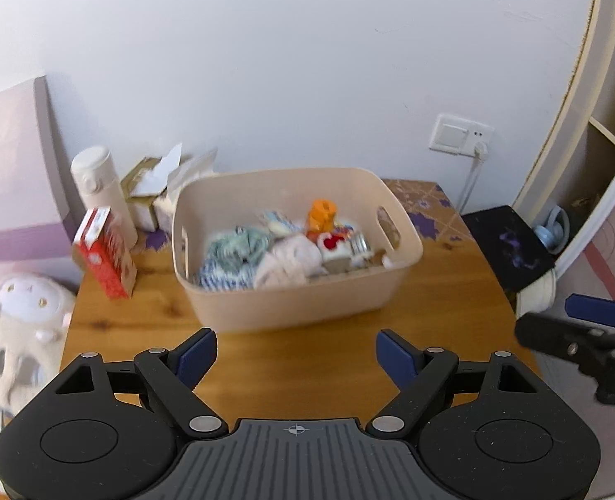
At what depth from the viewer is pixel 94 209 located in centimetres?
35.0

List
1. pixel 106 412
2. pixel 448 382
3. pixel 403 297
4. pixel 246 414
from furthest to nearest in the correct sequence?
1. pixel 403 297
2. pixel 246 414
3. pixel 448 382
4. pixel 106 412

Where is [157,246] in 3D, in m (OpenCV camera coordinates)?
(-0.261, -0.009, 0.492)

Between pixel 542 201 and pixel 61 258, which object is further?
pixel 542 201

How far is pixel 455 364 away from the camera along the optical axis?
87mm

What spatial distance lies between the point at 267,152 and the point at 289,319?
35.7 cm

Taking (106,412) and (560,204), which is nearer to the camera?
(106,412)

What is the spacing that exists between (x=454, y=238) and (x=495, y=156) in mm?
323

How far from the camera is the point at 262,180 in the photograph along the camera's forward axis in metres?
0.461

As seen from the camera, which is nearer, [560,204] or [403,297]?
[403,297]

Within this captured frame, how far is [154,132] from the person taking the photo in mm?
511

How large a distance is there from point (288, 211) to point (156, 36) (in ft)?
1.334

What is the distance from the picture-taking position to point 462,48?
48.8 centimetres

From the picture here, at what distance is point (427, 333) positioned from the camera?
1.404 feet

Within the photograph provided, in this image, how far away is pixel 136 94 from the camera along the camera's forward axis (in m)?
0.450

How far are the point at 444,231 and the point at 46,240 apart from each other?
0.877 meters

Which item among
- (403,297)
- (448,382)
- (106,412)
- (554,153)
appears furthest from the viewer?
(554,153)

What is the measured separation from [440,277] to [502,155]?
46.6 cm

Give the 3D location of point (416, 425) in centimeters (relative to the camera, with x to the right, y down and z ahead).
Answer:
(2.6, 4.1, 6.1)

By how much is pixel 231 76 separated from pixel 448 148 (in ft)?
1.681

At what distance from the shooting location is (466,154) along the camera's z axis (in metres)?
0.680

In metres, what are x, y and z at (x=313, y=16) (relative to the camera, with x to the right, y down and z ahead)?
(0.012, -0.414, 0.430)

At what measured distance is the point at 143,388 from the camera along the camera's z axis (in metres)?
0.083
